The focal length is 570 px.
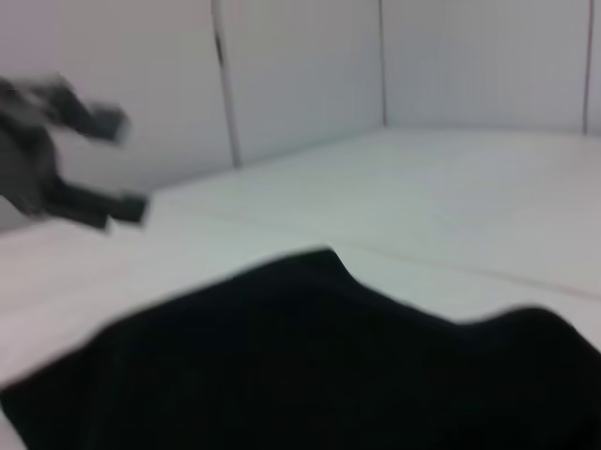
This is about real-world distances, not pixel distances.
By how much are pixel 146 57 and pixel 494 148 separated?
0.566 metres

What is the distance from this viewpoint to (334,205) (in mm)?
707

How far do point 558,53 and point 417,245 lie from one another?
23.31 inches

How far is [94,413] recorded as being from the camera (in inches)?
12.64

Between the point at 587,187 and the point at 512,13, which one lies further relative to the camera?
the point at 512,13

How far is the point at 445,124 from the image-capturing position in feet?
3.733

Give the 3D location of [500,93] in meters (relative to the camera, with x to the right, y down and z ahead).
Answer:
(0.353, -0.241, 1.038)

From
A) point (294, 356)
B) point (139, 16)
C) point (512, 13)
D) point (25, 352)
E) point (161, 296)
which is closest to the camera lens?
point (294, 356)

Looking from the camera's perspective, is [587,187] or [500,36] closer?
[587,187]

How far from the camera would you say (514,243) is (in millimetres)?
526

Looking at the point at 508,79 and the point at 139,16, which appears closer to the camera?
the point at 139,16

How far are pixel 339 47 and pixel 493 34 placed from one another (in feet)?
0.917

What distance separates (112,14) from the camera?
0.815 m

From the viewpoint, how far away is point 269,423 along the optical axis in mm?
303

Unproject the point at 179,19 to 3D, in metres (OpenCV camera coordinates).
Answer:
(-0.193, -0.317, 0.876)

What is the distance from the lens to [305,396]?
1.044 ft

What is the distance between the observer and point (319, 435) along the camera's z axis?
0.290 metres

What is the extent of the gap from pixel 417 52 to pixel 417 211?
0.585 metres

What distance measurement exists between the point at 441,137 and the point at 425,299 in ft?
2.292

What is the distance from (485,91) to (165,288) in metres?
0.783

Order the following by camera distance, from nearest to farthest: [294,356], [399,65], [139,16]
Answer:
[294,356], [139,16], [399,65]

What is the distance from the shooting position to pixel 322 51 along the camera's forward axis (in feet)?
3.513

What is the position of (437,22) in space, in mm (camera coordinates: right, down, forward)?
(246, -383, 1078)
